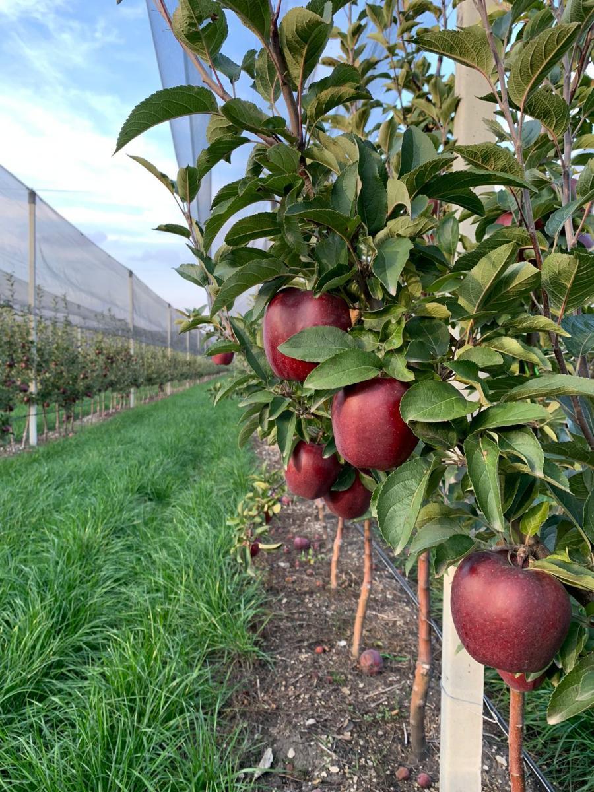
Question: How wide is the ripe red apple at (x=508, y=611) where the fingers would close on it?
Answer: 8.3 centimeters

